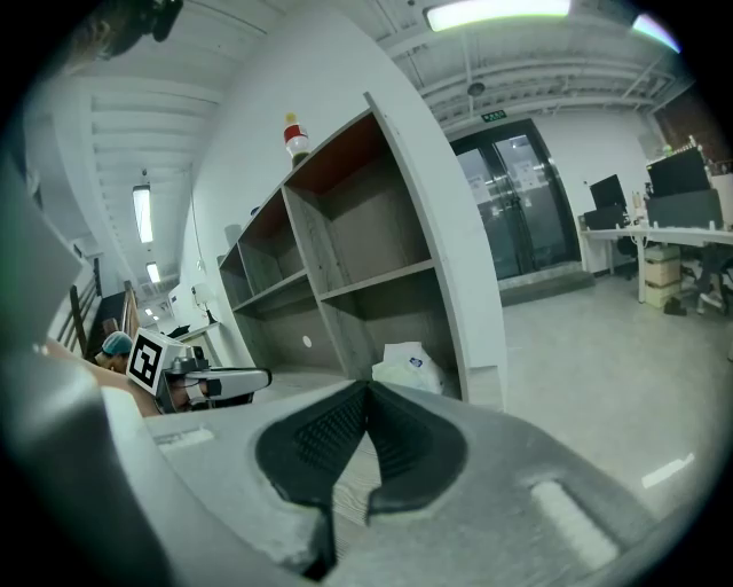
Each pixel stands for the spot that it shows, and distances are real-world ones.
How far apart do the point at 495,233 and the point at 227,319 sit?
357.4 cm

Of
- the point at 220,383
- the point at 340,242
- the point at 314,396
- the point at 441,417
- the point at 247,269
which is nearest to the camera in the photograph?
the point at 441,417

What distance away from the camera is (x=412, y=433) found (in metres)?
0.063

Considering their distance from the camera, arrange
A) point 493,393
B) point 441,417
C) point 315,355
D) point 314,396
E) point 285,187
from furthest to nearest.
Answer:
point 315,355
point 285,187
point 493,393
point 314,396
point 441,417

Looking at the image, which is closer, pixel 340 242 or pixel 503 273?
pixel 340 242

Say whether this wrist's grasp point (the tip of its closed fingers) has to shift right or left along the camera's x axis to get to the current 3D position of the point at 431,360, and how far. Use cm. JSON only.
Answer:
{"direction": "right", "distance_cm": 14.4}

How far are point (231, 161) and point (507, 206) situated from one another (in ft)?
10.967

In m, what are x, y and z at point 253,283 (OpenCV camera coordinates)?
(-0.388, -0.032, 0.527)

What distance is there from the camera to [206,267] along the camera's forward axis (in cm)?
117.5

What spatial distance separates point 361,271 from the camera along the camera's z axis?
442 millimetres

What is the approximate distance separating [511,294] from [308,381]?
9.881ft

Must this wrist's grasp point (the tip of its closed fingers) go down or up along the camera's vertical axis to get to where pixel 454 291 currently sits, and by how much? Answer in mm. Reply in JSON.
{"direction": "up", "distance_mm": 56}

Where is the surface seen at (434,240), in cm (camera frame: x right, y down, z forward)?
(9.4, -7.4, 22.6)

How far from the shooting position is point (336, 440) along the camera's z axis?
0.240 ft

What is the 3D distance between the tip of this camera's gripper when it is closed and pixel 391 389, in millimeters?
24

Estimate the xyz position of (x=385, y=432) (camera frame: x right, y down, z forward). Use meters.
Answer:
(0.010, 0.079, 0.082)

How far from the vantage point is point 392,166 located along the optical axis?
0.337m

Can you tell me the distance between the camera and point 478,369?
350 millimetres

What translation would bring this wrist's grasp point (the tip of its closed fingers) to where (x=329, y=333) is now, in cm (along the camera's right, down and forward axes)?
(-7.9, 3.7, 27.2)

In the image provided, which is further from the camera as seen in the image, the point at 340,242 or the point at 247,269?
the point at 247,269

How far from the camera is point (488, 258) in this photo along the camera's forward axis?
0.298 meters

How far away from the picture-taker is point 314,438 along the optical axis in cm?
6.1

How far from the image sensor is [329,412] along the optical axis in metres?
0.072

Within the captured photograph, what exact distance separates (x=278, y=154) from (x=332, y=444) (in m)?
0.765

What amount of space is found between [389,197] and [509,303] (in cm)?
288.4

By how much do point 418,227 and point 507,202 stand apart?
3.015m

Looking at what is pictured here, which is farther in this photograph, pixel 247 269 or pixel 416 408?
pixel 247 269
